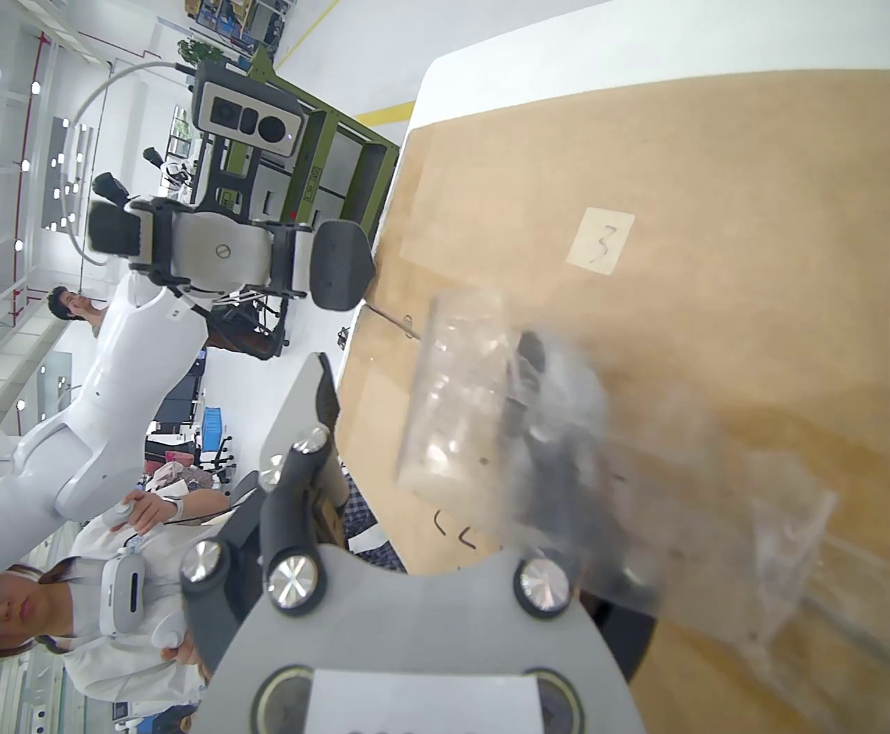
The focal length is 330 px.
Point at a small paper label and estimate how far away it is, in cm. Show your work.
Position in the image: (602, 241)
Endpoints: (588, 270), (611, 210)
Apparent span = √((611 − 588)² + (270 − 210)²) = 64 px
Actual span ≈ 2.1 cm
Distance = focal length × actual span / apparent span = 330 × 2.1 / 64 = 10.8 cm
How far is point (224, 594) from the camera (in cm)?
6.2
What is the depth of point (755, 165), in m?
0.076
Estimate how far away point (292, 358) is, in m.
2.755
